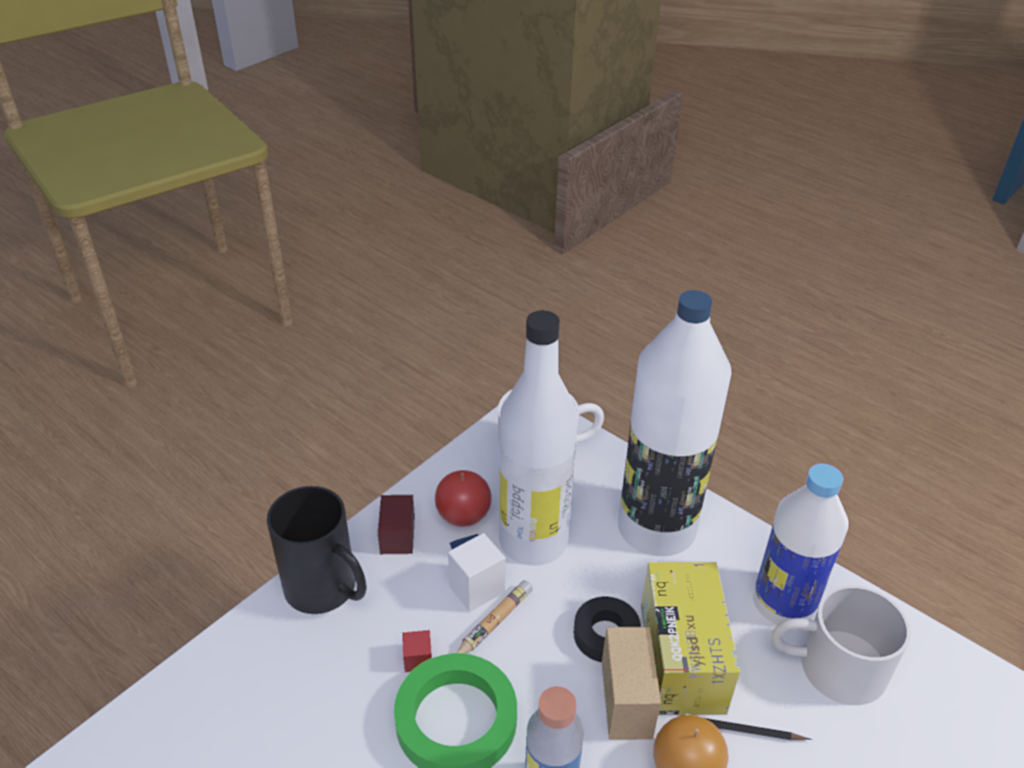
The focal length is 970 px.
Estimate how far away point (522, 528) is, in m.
1.003
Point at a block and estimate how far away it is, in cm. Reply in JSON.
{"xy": [416, 648], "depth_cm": 93.0}
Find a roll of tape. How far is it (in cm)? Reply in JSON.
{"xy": [449, 675], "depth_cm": 92.2}
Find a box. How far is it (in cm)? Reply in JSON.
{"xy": [630, 684], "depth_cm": 86.4}
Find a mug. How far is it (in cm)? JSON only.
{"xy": [319, 561], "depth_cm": 93.8}
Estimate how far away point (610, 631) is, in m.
0.905
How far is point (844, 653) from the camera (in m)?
0.880
